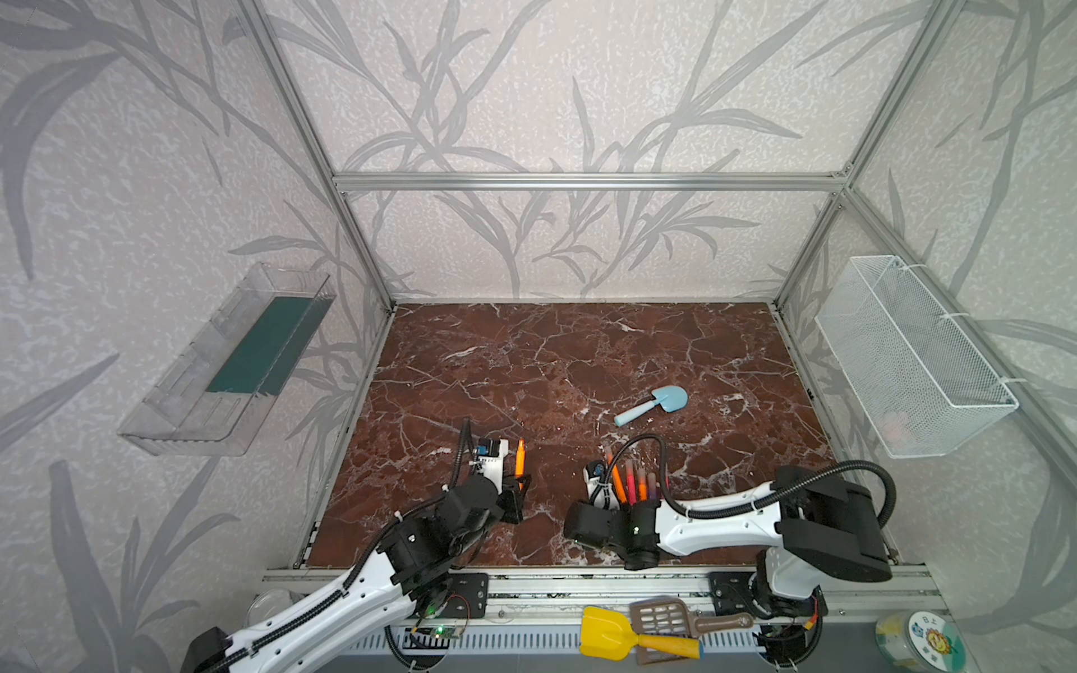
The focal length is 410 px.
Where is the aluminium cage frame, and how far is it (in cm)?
(598, 582), 78.1 cm
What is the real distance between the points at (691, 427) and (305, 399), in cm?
87.4
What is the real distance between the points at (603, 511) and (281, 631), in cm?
42.4
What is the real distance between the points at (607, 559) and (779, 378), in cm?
63.7
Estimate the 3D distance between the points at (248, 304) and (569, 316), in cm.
74.3
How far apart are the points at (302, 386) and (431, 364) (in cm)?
29.5
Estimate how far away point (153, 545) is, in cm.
57.0
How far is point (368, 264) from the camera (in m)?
1.124
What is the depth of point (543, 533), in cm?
82.8
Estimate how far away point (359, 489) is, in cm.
88.3
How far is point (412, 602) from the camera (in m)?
0.620
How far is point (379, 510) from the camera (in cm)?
85.3
